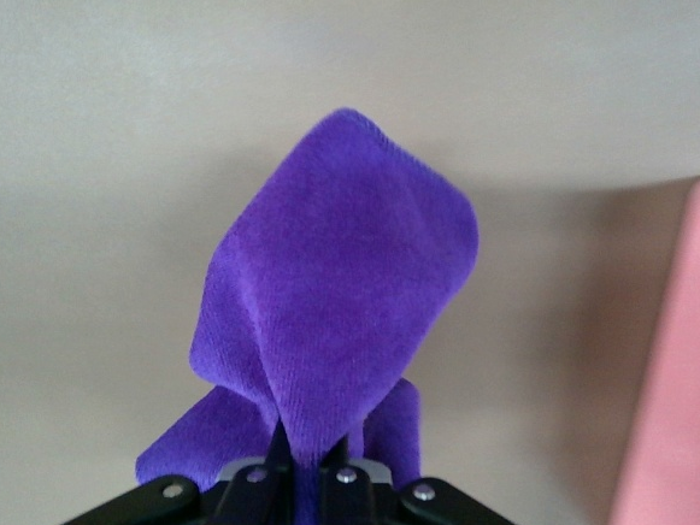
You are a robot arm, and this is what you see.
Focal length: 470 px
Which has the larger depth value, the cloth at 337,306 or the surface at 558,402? The surface at 558,402
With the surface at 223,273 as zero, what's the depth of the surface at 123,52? Around 10.4cm
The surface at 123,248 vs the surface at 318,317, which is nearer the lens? The surface at 318,317
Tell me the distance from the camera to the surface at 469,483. Around 34.2cm
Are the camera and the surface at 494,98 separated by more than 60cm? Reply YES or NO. NO
